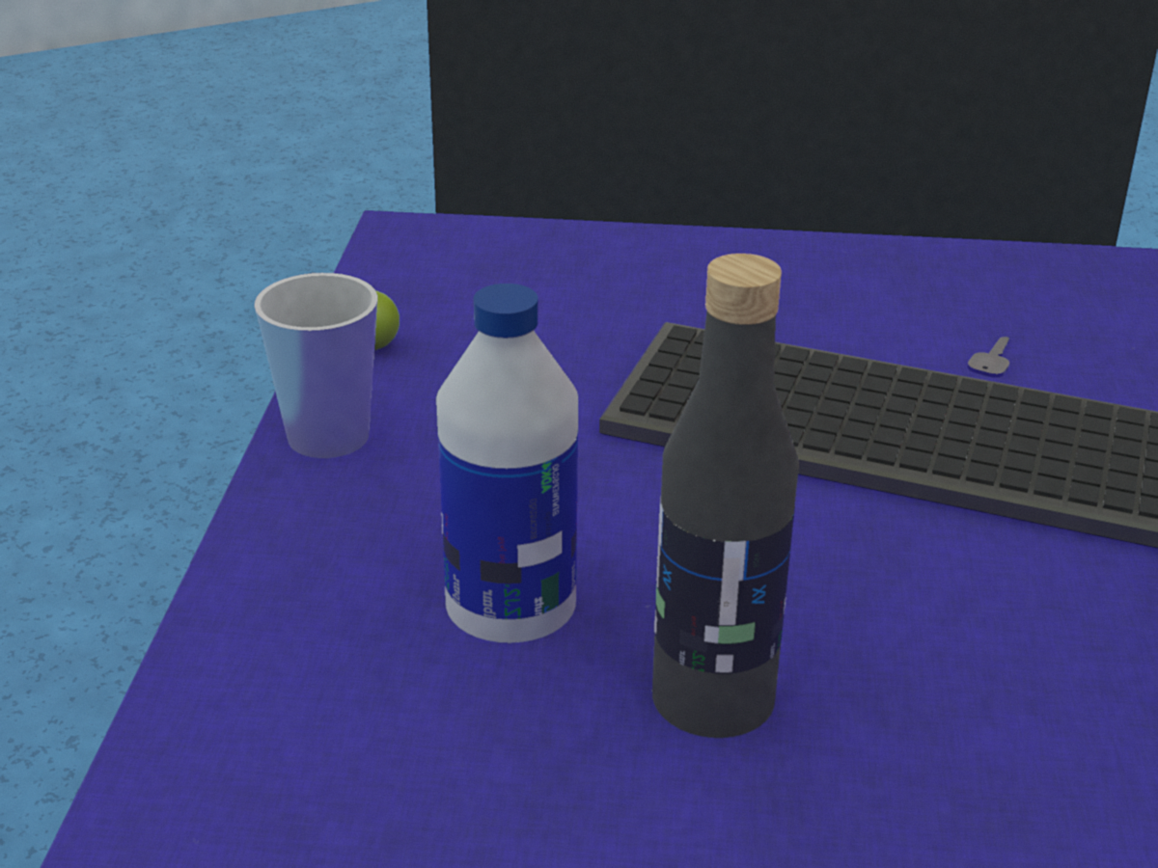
Query: how far the keyboard located at (x=929, y=435) from the key located at (x=990, y=361)
No need to be exact.
Result: Roughly 128 millimetres
Query: Estimate the true distance between the cup located at (x=320, y=359) and the bottle located at (x=727, y=518). No need to be exact.
Result: Roughly 315 millimetres
Query: What's the straight distance from the surface at (x=520, y=316) over to the surface at (x=245, y=322)? No need to be exact.
Result: Roughly 1758 millimetres
